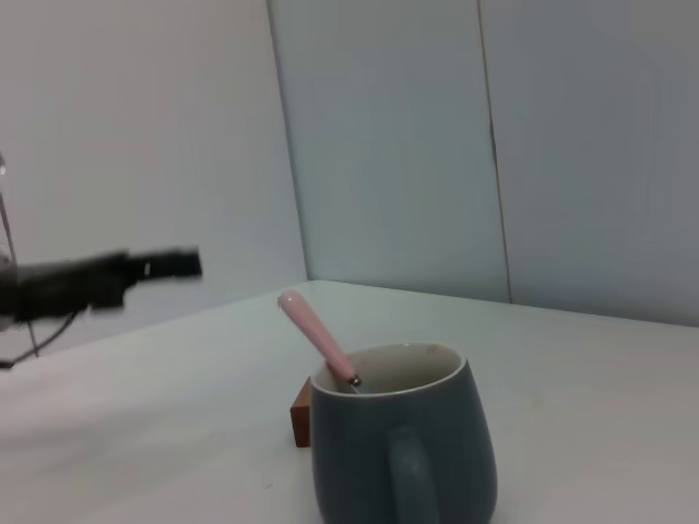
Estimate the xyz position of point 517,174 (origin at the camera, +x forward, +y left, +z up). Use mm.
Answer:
(746, -180, 101)

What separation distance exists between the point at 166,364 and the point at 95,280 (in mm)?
257

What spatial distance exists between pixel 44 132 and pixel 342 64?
0.388m

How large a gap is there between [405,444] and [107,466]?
0.277 meters

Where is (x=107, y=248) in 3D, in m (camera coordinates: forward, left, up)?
(0.866, 0.324, 0.020)

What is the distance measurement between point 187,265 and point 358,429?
26.5 centimetres

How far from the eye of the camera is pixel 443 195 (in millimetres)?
832

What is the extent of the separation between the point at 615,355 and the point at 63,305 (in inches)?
17.34

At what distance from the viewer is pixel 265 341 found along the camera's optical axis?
76.0cm

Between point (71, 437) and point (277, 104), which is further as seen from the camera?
point (277, 104)

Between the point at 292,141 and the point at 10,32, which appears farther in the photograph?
the point at 292,141

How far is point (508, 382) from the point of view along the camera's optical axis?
1.757 ft

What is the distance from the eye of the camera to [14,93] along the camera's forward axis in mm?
779

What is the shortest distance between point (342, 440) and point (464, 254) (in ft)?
1.766

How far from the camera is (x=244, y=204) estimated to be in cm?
98.8

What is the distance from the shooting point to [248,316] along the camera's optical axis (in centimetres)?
89.7

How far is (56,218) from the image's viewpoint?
82.3 centimetres

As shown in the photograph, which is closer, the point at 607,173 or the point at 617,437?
the point at 617,437

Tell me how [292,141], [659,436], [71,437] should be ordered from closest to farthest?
[659,436]
[71,437]
[292,141]

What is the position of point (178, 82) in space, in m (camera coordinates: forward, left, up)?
(0.905, 0.242, 0.246)

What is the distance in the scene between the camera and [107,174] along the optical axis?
2.810 ft

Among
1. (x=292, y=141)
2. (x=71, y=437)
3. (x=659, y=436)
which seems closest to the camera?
(x=659, y=436)

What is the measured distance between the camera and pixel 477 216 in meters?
0.800
